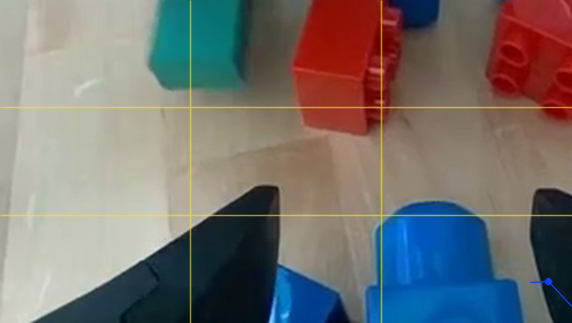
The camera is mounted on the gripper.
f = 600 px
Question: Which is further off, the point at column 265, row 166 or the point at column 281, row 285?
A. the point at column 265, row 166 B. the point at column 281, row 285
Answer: A.

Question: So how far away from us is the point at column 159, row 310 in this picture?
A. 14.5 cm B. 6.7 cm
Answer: B.

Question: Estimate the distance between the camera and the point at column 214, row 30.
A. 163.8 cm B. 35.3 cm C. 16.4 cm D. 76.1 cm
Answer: C.

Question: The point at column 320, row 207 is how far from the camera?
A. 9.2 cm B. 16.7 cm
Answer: B.

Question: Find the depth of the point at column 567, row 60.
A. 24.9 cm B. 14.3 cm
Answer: B.

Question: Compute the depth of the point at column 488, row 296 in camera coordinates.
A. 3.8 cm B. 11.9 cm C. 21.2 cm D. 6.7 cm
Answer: B.

